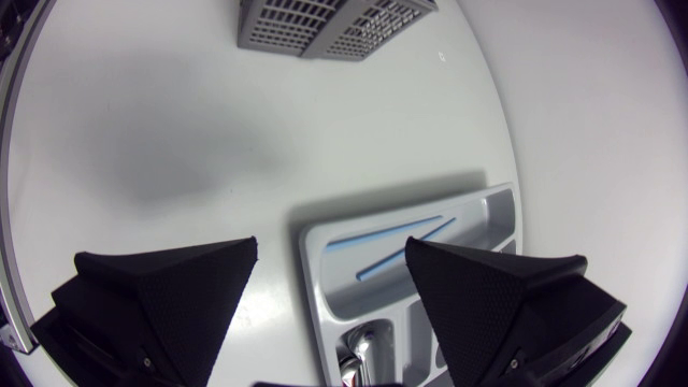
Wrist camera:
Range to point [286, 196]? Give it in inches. Roughly 7.9 inches from the viewpoint.
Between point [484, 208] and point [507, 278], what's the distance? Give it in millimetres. It's about 387 millimetres.
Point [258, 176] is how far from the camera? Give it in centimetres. About 19.0 centimetres.
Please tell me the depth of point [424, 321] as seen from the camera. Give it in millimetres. About 216 millimetres.
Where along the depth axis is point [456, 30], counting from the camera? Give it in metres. 0.442 metres from the camera.
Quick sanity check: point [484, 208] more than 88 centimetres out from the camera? No.
